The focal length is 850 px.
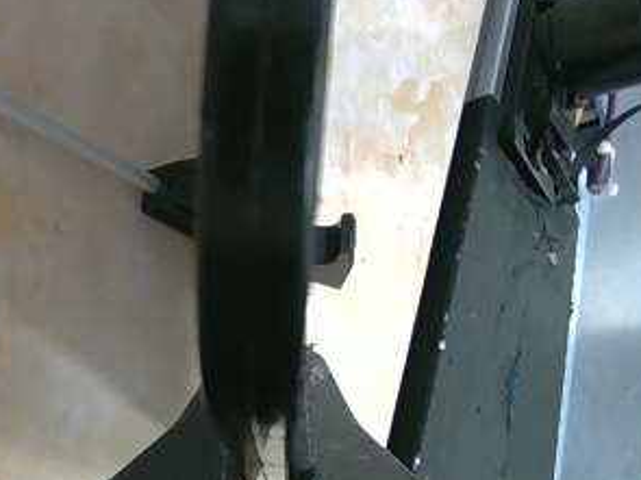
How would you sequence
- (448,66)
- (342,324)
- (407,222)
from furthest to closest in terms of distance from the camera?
1. (448,66)
2. (407,222)
3. (342,324)

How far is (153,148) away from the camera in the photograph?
240 millimetres

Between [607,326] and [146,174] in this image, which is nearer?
[146,174]

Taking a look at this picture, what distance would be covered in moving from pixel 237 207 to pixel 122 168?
171 mm

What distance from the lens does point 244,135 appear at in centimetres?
6.3

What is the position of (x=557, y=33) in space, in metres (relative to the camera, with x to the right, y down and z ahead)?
(0.129, -0.112, 0.475)

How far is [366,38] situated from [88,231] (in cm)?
17.4

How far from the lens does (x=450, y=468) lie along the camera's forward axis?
13.42 inches

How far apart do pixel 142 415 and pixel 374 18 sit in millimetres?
207

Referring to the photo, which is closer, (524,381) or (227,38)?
(227,38)

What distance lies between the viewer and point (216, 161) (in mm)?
64

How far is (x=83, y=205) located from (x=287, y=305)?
15.9 centimetres

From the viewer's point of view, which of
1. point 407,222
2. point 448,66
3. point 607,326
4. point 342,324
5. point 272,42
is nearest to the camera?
point 272,42

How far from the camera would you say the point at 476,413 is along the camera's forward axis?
1.209 feet

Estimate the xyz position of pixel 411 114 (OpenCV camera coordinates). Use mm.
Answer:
(39, -54, 371)

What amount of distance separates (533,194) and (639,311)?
0.176 meters

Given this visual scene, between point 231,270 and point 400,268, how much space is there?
280 millimetres

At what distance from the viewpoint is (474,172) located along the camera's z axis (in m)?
0.407

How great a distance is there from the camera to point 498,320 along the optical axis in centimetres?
40.0

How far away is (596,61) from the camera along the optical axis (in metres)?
0.466

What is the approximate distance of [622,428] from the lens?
1.692ft

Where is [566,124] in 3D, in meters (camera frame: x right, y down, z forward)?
(0.135, -0.063, 0.480)

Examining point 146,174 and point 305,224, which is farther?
point 146,174
